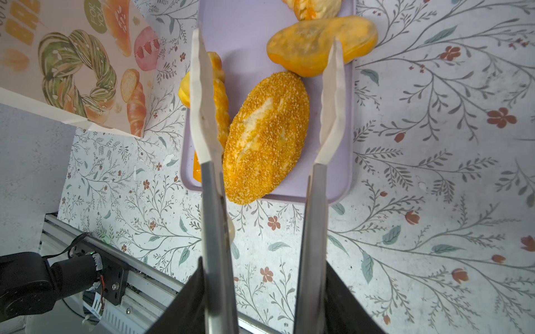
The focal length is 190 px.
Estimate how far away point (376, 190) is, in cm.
20.8
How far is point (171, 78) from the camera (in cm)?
38.1
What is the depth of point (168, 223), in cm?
33.3
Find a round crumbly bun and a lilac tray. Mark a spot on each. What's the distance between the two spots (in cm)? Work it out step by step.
Round crumbly bun: pixel (270, 123), depth ≈ 19.8 cm
Lilac tray: pixel (238, 27), depth ≈ 31.9 cm
Gap in the image plane ≈ 18.5 cm
Depth gap = 31.9 - 19.8 = 12.1 cm
Straight-line distance = sqrt(gap in the image plane^2 + depth gap^2) = sqrt(18.5^2 + 12.1^2) = 22.1 cm
